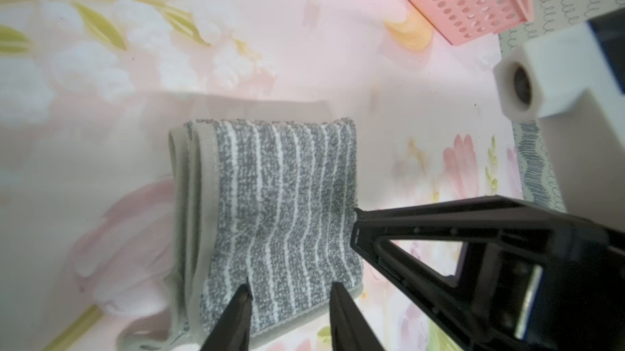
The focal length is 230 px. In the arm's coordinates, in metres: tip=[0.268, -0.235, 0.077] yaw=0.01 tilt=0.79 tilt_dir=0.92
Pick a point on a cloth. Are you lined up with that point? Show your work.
Cloth: pixel (264, 179)
Spot straight below the gripper: (249, 267)
Gap right in the image ≈ -0.002 m
Gap up in the image ≈ 0.046 m
Image right, in the arm's axes = (cos(yaw), sin(yaw)) = (cos(0.01), sin(0.01)) = (1.000, 0.010)
Image up, in the arm's axes = (-sin(yaw), cos(yaw)) = (-0.010, 1.000)
Move = gap right × image right + gap up × image up = -0.002 × (1.000, 0.010) + 0.046 × (-0.010, 1.000) = (-0.002, 0.046) m
New position = tip + move = (0.268, -0.235) + (-0.002, 0.046) = (0.266, -0.189) m
Length of the move = √((-0.002)² + 0.046²) = 0.046 m
Lined up (within 0.02 m)? 0.046 ≥ 0.02, so no
